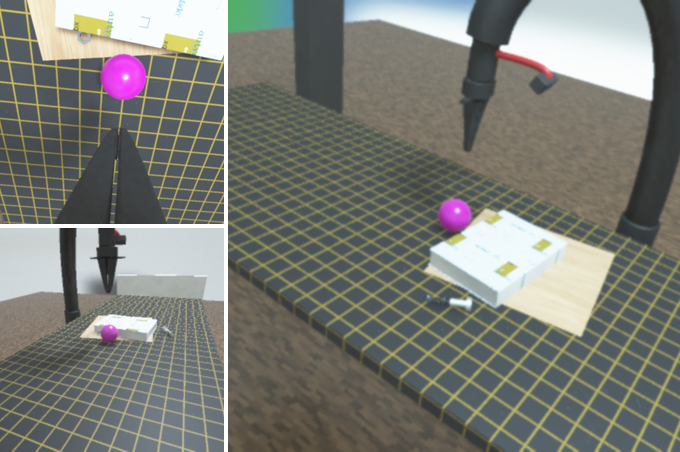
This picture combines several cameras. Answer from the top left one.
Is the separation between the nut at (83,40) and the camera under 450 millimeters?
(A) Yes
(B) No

(A) Yes

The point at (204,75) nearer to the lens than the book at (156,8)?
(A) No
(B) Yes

(A) No

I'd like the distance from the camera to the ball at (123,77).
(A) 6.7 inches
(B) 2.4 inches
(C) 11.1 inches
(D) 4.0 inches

(C) 11.1 inches

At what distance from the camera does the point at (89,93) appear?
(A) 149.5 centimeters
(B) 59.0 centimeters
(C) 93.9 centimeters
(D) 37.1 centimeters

(D) 37.1 centimeters

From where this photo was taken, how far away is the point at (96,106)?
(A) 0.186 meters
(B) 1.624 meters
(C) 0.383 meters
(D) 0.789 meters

(C) 0.383 meters

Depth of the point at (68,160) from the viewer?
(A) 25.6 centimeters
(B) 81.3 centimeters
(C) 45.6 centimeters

(C) 45.6 centimeters

